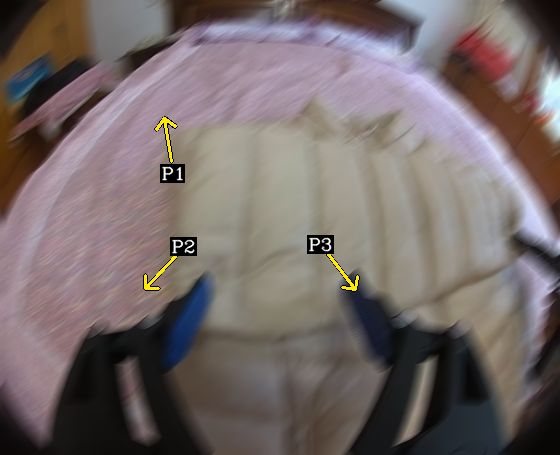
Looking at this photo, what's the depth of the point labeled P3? Approximately 9.8 centimetres
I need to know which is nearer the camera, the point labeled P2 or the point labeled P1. The point labeled P2
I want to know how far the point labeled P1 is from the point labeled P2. Approximately 28.8 centimetres
